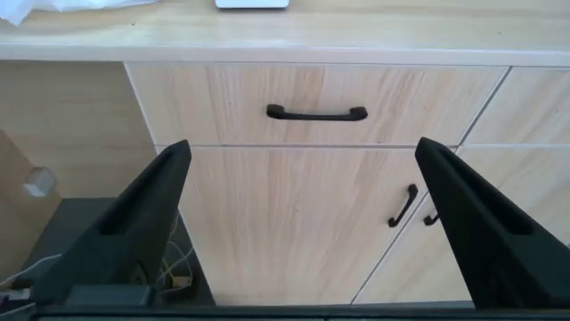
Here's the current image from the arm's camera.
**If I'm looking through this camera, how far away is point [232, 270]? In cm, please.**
The camera is 80.7 centimeters from point [232, 270].

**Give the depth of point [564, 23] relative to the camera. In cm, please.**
40.7 centimeters from the camera.

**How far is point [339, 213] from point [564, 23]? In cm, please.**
I get 46.6 centimeters.

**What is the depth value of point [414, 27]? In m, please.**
0.372 meters or so.

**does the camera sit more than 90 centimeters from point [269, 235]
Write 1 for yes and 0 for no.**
0

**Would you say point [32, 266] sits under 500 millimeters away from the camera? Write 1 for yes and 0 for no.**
0

